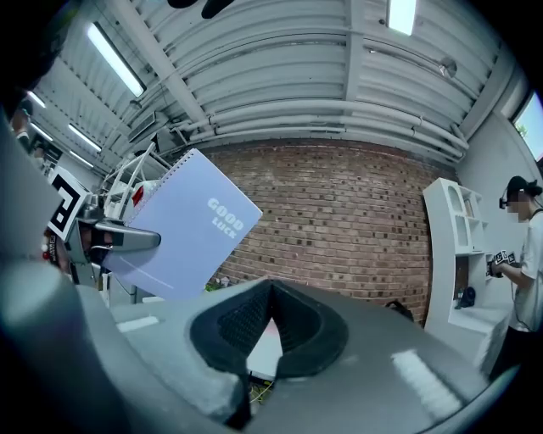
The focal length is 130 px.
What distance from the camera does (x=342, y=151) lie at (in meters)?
1.192

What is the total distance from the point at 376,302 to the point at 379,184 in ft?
3.391

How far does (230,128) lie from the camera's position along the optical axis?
4.256ft

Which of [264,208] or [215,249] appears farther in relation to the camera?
[264,208]

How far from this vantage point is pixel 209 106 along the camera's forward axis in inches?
53.68

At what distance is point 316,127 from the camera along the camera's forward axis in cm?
115.7

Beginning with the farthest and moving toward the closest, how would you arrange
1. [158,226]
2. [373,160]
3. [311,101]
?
[373,160], [311,101], [158,226]

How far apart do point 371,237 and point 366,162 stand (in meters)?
0.787

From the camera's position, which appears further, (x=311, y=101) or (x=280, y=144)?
(x=280, y=144)

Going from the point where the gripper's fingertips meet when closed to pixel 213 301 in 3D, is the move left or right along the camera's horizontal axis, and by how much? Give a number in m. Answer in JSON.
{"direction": "left", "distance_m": 0.026}

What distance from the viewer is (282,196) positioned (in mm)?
1162

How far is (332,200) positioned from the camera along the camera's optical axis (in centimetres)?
105.0

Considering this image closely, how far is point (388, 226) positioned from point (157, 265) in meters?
1.380

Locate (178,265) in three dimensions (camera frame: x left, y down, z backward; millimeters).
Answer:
(166, 87, -194)

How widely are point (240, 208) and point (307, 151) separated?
52.33 inches

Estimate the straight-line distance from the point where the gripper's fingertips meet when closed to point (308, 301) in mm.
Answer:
47

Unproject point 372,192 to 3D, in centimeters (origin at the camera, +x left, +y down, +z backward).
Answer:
(-92.2, -22.3, -98.8)

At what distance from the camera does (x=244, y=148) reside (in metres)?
1.493

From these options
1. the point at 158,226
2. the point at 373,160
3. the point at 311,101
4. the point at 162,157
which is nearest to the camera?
the point at 158,226

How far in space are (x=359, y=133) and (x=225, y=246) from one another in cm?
163.1

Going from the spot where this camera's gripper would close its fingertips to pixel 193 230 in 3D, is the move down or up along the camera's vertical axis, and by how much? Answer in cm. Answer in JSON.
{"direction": "up", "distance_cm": 3.0}

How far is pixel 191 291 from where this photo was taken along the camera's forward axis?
0.669 ft

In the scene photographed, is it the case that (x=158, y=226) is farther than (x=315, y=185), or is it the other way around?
(x=315, y=185)

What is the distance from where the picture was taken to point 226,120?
4.198 ft

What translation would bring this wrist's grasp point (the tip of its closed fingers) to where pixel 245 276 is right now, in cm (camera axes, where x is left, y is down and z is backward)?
(20.4, 44.3, -89.5)

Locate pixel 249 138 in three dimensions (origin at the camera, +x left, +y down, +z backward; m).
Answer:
(0.280, -1.041, -1.532)

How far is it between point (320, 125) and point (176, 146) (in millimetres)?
2143
